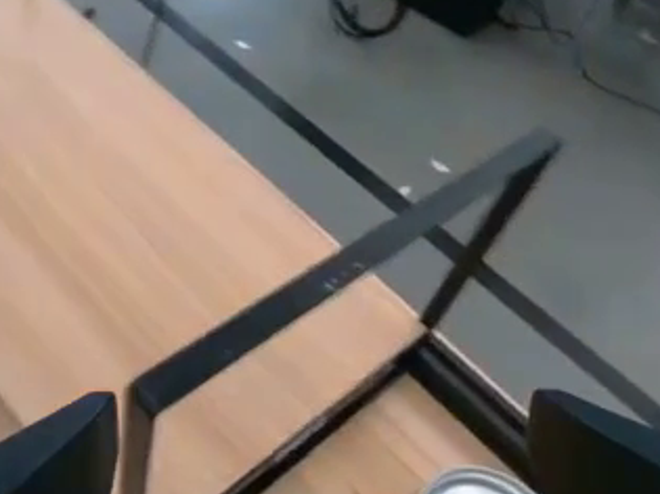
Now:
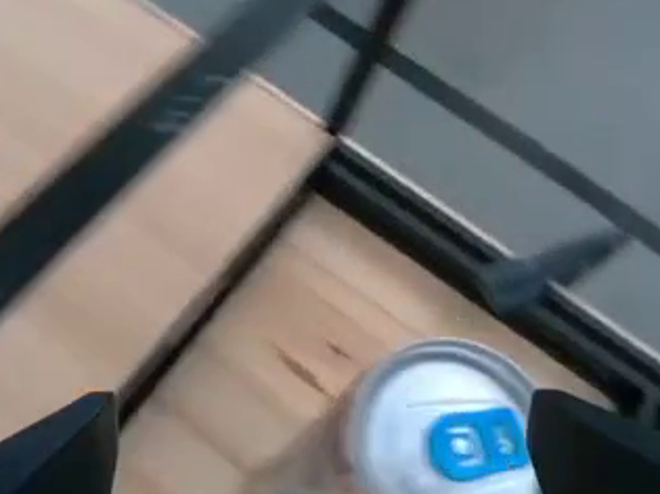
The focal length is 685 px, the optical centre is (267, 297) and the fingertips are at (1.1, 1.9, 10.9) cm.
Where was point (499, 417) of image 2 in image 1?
out of view
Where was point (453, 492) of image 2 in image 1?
out of view
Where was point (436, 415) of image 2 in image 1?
out of view
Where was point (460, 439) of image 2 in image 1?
out of view
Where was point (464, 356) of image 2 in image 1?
[491, 483]
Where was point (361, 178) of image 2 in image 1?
[444, 365]
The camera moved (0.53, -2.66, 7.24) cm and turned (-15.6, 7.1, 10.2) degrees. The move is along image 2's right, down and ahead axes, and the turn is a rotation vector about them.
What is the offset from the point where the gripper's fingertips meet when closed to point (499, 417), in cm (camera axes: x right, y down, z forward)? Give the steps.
Match in image 1: out of view, so can't triangulate
Depth ~ 15.8 cm
Right of the camera = (x - centre x) * depth / focal length = (499 - 267) * 15.8 / 685 = 5.4 cm
Down from the camera = (y - centre y) * depth / focal length = (417 - 297) * 15.8 / 685 = 2.8 cm
From the fingertips = (right, down, depth) - fingertips = (5.4, 2.8, 15.8) - (1.1, 1.9, 10.9) = (4.3, 0.9, 4.9) cm
Between the fingers? no
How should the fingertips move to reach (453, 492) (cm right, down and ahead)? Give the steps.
Match in image 1: out of view, so can't triangulate
Depth ~ 14.9 cm
Right of the camera = (x - centre x) * depth / focal length = (453 - 267) * 14.9 / 685 = 4.0 cm
Down from the camera = (y - centre y) * depth / focal length = (492 - 297) * 14.9 / 685 = 4.2 cm
From the fingertips = (right, down, depth) - fingertips = (4.0, 4.2, 14.9) - (1.1, 1.9, 10.9) = (2.9, 2.3, 4.0) cm
Between the fingers? no
